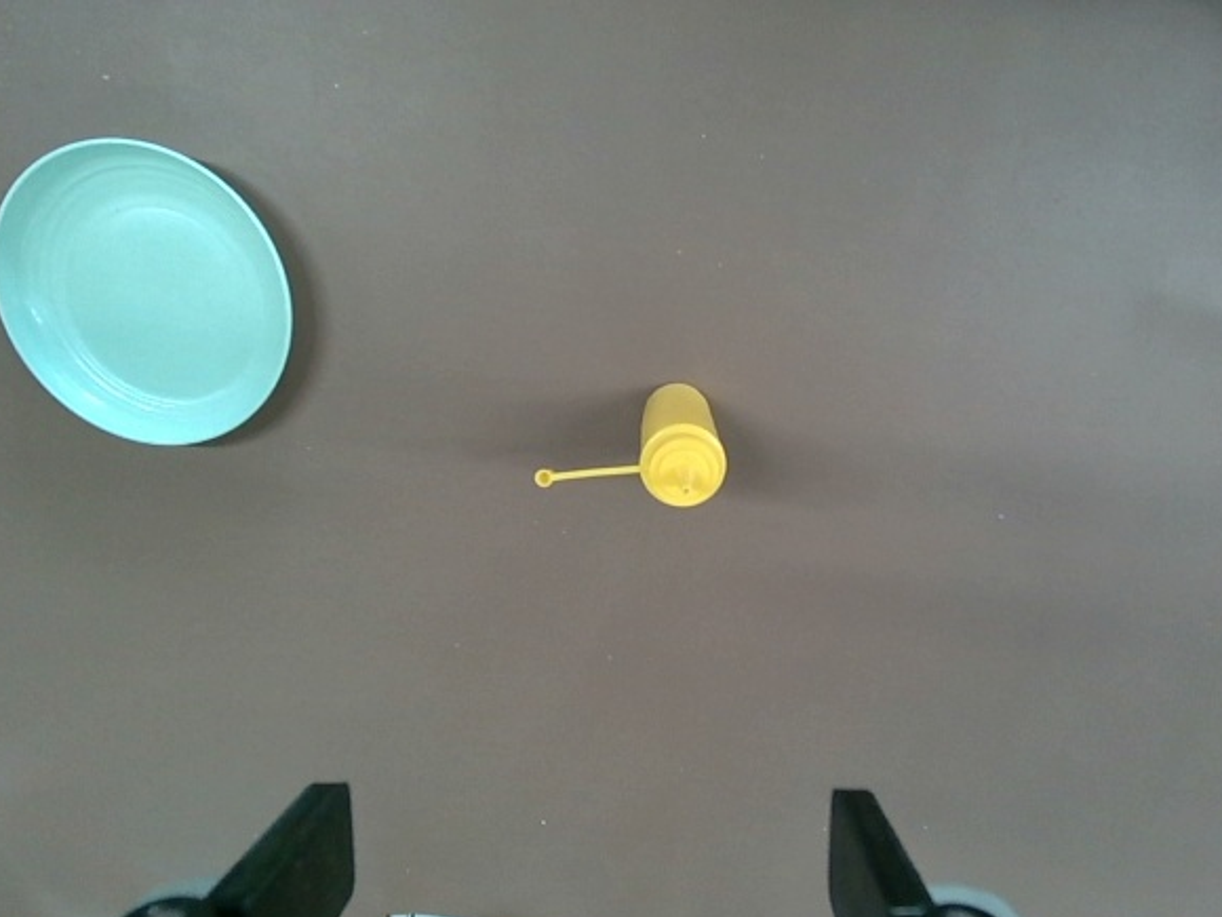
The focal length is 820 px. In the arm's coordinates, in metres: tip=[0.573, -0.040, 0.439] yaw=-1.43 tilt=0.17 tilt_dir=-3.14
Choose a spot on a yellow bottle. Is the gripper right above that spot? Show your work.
Yellow bottle: pixel (681, 464)
Where the gripper would land: (640, 462)
Offset right in the image ≈ 0.022 m
Offset up in the image ≈ 0.002 m
Image right, in the arm's axes = (cos(yaw), sin(yaw)) = (cos(-1.43), sin(-1.43)) = (0.140, -0.990)
Image up, in the arm's axes = (-sin(yaw), cos(yaw)) = (0.990, 0.140)
Move = offset right × image right + offset up × image up = 0.022 × (0.140, -0.990) + 0.002 × (0.990, 0.140) = (0.005, -0.021) m
New position = tip + move = (0.573, -0.040) + (0.005, -0.021) = (0.578, -0.061) m
Length of the move = √(0.005² + (-0.021)²) = 0.022 m
Lined up (within 0.02 m)? 0.022 ≥ 0.02, so no
